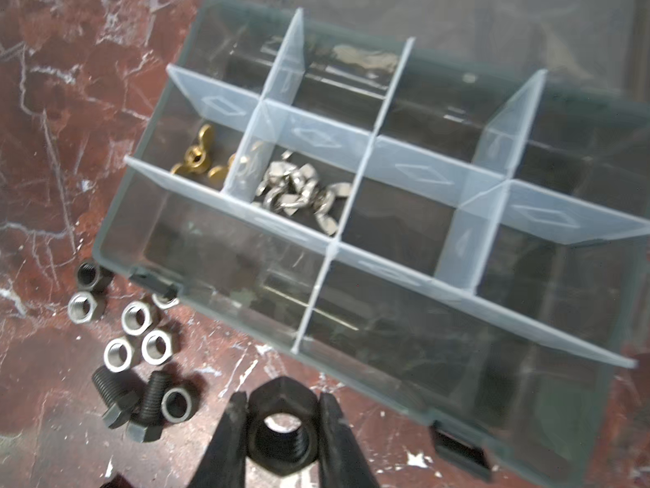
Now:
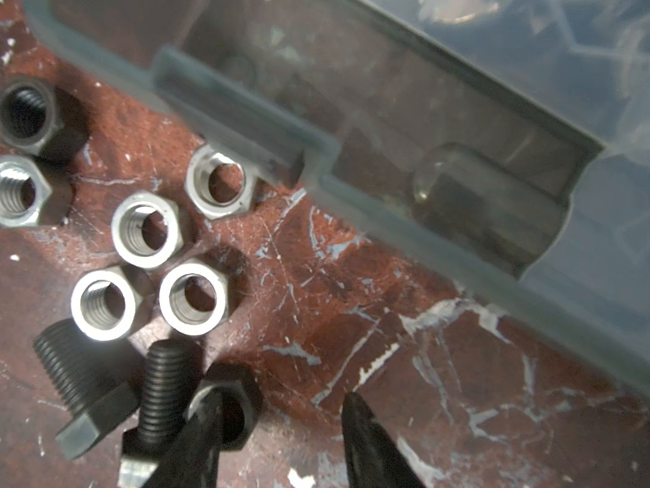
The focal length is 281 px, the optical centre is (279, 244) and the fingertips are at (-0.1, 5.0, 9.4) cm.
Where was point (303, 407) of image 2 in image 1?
[214, 399]
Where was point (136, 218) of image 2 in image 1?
[132, 313]
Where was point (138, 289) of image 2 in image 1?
[134, 346]
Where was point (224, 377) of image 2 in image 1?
[176, 387]
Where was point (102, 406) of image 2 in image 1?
[122, 400]
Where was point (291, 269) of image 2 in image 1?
[204, 328]
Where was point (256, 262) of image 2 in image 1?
[188, 326]
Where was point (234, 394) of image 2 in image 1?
[182, 395]
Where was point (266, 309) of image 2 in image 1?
[193, 350]
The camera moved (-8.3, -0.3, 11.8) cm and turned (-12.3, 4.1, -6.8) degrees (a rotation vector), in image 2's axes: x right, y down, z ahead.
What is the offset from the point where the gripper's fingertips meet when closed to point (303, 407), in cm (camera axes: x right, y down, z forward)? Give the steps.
Match in image 1: (214, 399)
Lens distortion: small
Corrected for the turn = (214, 399) rotated by (12.3, -4.1, 6.8) degrees = (185, 321)
Parallax in x = 185 - 303 = -118 px
Pixels from centre = 185 - 279 = -94 px
Depth = (focal length * move right - pixels from centre * move ahead) / parallax = (281 * (-8.3) - (-94) * 11.8) / (-118) = (-2332.3 - (-1109.2)) / (-118) = -1223.1 / (-118) = 10.4 cm
Right of the camera ≈ 0.9 cm
Down from the camera ≈ 5.7 cm
Offset = (right, down, depth) - fingertips = (0.9, 5.7, 10.4) - (-0.1, 5.0, 9.4) = (1.0, 0.7, 1.0) cm
Between the fingers? maybe
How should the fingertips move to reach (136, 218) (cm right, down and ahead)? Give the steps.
Match in image 1: (132, 313)
Lens distortion: small, but non-square pixels can throw off triangulation
Depth by eye ≈ 10.0 cm
Right of the camera = (x - centre x) * depth / focal length = (136 - 279) * 10.0 / 281 = -5.1 cm
Down from the camera = (y - centre y) * depth / focal length = (218 - 244) * 10.0 / 281 = -0.9 cm
Offset = (right, down, depth) - fingertips = (-5.1, -0.9, 10.0) - (-0.1, 5.0, 9.4) = (-5.0, -5.9, 0.6) cm
Between the fingers? no
